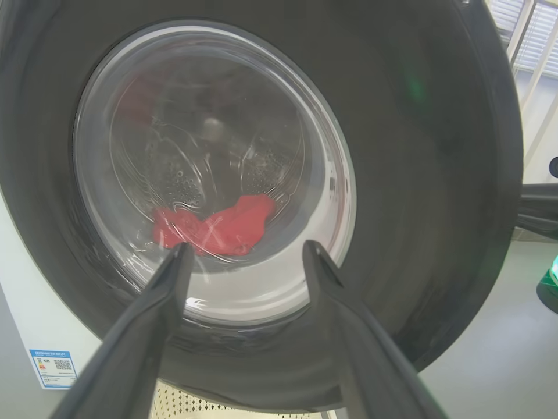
The spot at pixel (34, 130) or the spot at pixel (87, 205): which one is farther away from the camera?
1: the spot at pixel (34, 130)
2: the spot at pixel (87, 205)
Answer: 2: the spot at pixel (87, 205)
How long would a straight line from the spot at pixel (49, 41) to the spot at pixel (34, 130) be?
1: 0.027 metres
2: 0.014 metres
3: 0.092 metres
4: 0.050 metres
Answer: 3: 0.092 metres
Estimate how far the spot at pixel (492, 306) lies from the spot at pixel (113, 231) in the physical scene.
1: 3.393 metres
2: 2.007 metres
3: 1.187 metres
4: 5.736 metres
Answer: 3: 1.187 metres
Give me the depth of the spot at pixel (550, 138).
1: 1.522 metres
2: 2.176 metres
Answer: 1: 1.522 metres
Find the distance between the spot at pixel (492, 306) and the camera.
1: 7.777 metres
2: 1.003 metres
3: 3.929 metres
4: 1.985 metres
Answer: 2: 1.003 metres
Tell me how far it is between the spot at pixel (550, 138) and the spot at pixel (53, 109).
1: 0.687 metres
2: 1.187 metres
3: 2.052 metres
4: 3.547 metres
Answer: 3: 2.052 metres
